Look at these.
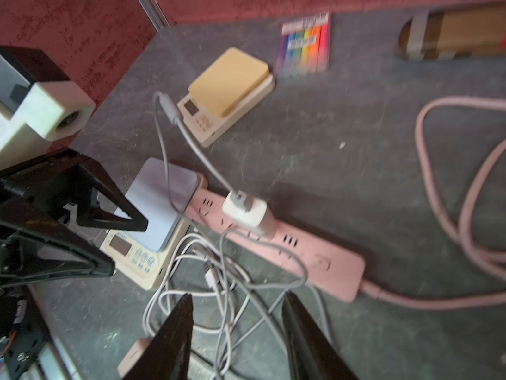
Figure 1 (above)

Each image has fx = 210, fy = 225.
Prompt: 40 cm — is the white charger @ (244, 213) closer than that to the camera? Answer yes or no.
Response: Yes

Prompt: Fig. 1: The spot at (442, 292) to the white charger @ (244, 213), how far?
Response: Estimated: 20.0 cm.

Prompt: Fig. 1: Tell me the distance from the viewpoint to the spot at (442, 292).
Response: The camera is 22.1 cm from the spot at (442, 292).

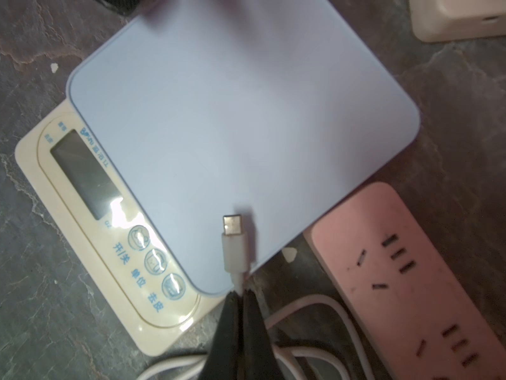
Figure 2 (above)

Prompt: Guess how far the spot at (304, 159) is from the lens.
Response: It's roughly 9.7 cm from the lens.

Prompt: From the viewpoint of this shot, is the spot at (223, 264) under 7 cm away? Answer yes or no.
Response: No

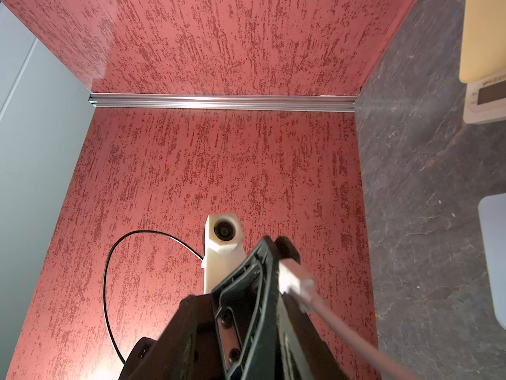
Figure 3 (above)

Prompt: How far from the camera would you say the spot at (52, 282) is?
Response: Approximately 57.9 cm.

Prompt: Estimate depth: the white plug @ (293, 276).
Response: Estimated at 9.4 cm.

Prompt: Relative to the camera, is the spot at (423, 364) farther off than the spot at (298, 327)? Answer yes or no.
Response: Yes

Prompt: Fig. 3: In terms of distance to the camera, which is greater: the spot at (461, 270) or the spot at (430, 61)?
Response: I'd go with the spot at (430, 61).

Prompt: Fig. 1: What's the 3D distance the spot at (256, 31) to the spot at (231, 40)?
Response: Looks like 6.2 cm.

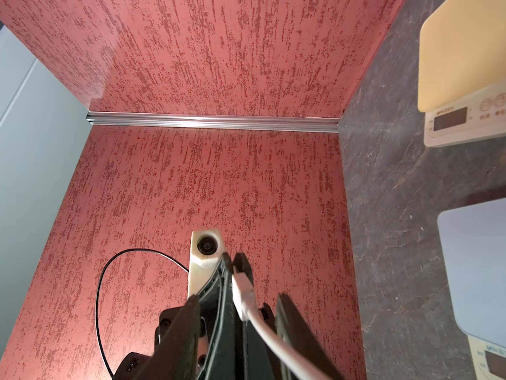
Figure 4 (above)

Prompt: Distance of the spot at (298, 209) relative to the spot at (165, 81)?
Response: 55.8 cm or so.

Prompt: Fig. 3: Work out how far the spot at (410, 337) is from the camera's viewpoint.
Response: Somewhere near 41.0 cm.

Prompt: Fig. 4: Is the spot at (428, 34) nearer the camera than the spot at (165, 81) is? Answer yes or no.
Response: Yes

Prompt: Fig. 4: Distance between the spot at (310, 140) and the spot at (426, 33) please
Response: Around 46.1 cm.

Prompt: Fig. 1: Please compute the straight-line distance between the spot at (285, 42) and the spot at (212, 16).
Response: roughly 32.4 cm

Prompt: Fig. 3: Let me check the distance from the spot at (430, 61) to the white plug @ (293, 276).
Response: They're about 47.9 cm apart.

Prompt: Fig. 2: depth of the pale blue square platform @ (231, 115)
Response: 9.8 cm.

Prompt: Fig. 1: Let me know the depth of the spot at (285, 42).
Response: Its depth is about 41.9 cm.

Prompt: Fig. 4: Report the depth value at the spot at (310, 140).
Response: The spot at (310, 140) sits about 77.7 cm away.

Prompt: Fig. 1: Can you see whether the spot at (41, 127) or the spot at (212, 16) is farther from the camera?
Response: My answer is the spot at (212, 16).

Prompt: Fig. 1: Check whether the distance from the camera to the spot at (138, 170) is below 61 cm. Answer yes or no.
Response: Yes

